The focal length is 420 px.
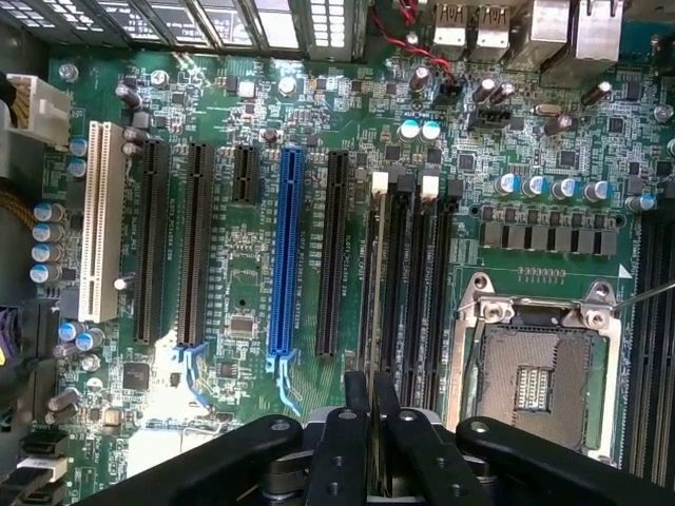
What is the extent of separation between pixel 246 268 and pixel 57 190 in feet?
0.310

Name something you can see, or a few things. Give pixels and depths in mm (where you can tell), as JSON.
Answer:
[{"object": "motherboard", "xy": [315, 127], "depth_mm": 188}, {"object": "CPU socket", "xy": [537, 368], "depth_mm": 188}, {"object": "ram", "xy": [371, 394]}]

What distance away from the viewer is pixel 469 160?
187mm

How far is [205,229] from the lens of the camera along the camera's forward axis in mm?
186

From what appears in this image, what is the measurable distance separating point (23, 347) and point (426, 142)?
0.192 m

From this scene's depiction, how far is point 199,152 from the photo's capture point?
18.2 cm

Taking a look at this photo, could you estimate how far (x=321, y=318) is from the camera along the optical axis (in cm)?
18.5

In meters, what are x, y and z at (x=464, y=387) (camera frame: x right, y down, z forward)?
(0.058, 0.059, 0.189)

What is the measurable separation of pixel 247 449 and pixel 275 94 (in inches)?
6.01

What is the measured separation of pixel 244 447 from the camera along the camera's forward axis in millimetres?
90

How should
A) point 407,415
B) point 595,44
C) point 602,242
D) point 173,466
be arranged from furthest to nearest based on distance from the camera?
point 602,242
point 595,44
point 407,415
point 173,466

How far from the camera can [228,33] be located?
0.570ft

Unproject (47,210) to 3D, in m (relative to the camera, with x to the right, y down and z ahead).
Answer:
(-0.128, -0.021, 0.182)

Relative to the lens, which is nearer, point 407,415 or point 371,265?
point 407,415

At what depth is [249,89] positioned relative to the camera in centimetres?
18.8

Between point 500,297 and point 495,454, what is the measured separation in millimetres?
102

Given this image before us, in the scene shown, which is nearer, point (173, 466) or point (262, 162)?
point (173, 466)

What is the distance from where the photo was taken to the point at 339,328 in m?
0.190
